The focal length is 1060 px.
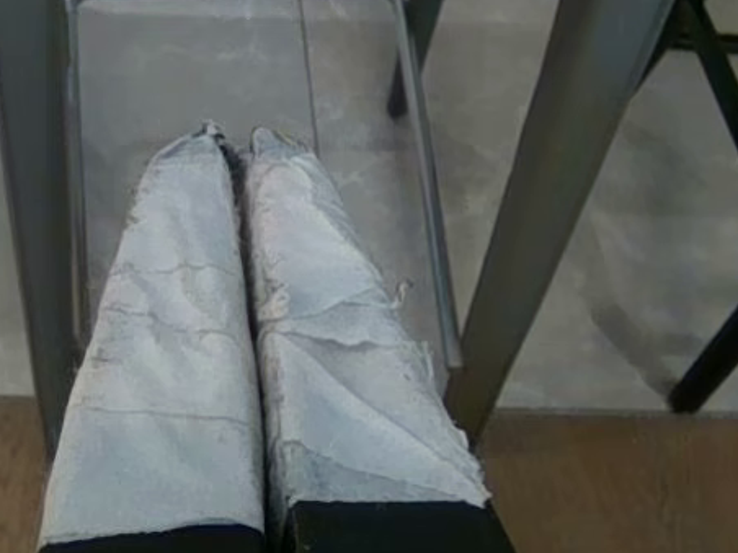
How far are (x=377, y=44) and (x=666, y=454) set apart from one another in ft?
1.904

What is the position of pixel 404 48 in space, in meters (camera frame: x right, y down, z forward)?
(0.032, -0.243, 1.144)

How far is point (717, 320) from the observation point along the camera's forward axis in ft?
3.751

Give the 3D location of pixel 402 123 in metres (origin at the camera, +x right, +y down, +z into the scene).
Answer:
(0.032, -0.177, 1.241)

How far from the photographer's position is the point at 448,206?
1177 mm

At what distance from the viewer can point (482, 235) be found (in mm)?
1159

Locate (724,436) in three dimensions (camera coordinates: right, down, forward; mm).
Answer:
(312, 143, 1064)

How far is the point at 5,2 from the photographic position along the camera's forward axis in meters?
0.531

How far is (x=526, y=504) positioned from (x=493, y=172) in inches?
15.45

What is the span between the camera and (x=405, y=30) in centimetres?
113.9

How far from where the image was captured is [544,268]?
0.795 metres

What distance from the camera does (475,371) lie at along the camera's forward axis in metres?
0.897

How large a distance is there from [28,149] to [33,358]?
0.711ft

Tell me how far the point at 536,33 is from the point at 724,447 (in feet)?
1.855

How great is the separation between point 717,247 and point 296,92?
47.7 centimetres

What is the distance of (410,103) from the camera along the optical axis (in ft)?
3.724

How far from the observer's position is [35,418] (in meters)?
0.930
